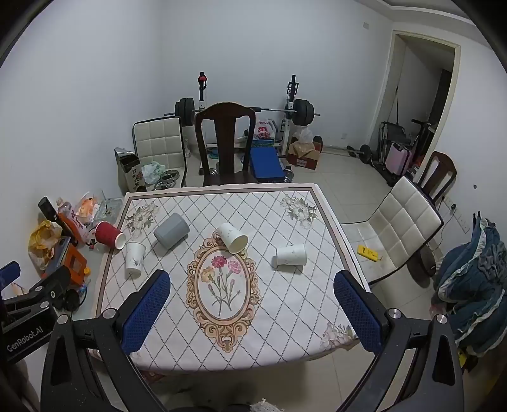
Someone told to hand over the right one of the white paper cup at (236, 241) and the red paper cup at (108, 235), as seen in this photo, gives the white paper cup at (236, 241). Was that wrong?

no

After exchanging the two side halves of this picture, would the right half contain the red paper cup at (108, 235)?

yes

If you kept only the pixel columns with index above width / 2, would the grey cup at (175, 228) still be visible?

no

